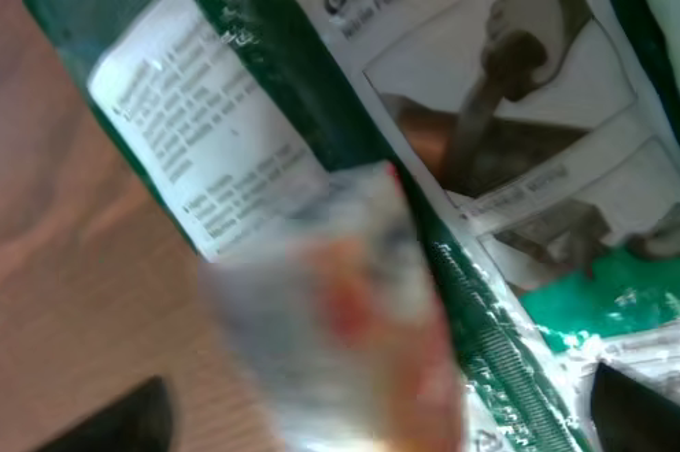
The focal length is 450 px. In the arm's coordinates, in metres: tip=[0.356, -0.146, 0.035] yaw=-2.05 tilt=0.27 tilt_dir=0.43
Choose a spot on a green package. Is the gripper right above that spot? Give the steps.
Green package: pixel (510, 178)
Where the gripper would land: (381, 372)
Error right in the picture ≈ 0.027 m
Error up in the picture ≈ 0.046 m
Picture right, in the arm's axes = (cos(yaw), sin(yaw)) = (cos(-2.05), sin(-2.05)) = (-0.461, -0.887)
Picture up, in the arm's axes = (-sin(yaw), cos(yaw)) = (0.887, -0.461)
Move = error right · picture right + error up · picture up = 0.027 · (-0.461, -0.887) + 0.046 · (0.887, -0.461) = (0.028, -0.045) m
Goal = tip + move = (0.356, -0.146) + (0.028, -0.045) = (0.384, -0.191) m
Distance to move = √(0.028² + (-0.045)²) = 0.053 m
Lined up (within 0.02 m)? 0.053 ≥ 0.02, so no
